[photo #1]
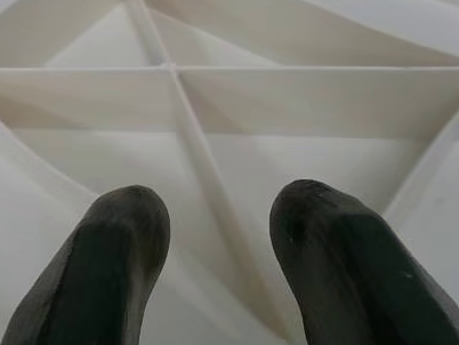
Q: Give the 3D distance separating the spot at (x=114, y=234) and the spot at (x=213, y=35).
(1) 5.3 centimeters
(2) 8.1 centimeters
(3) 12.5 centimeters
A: 3
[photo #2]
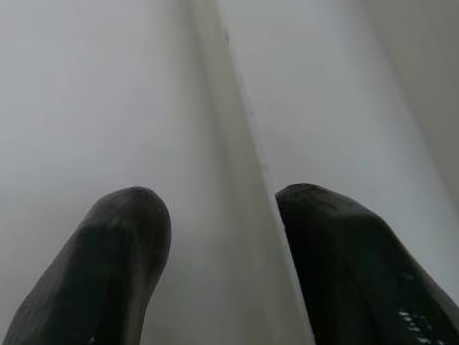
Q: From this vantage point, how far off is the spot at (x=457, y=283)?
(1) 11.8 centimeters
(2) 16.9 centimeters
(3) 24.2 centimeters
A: 1
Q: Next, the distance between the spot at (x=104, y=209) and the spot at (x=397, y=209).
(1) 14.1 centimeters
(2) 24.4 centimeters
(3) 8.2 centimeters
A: 3
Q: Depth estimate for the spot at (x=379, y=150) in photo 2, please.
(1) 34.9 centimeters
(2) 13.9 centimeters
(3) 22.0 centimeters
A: 2
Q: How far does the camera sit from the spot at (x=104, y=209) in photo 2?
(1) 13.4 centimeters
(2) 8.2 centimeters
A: 2
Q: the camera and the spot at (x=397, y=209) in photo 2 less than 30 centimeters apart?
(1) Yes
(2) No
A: 1
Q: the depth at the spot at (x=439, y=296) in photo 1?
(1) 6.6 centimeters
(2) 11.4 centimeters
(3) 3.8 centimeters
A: 1
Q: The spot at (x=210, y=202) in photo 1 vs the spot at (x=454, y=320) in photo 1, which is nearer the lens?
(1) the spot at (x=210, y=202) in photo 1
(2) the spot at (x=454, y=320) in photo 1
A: 2
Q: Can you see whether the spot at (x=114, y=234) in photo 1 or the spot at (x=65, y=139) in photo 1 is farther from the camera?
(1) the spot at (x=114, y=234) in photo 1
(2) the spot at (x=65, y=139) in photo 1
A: 2
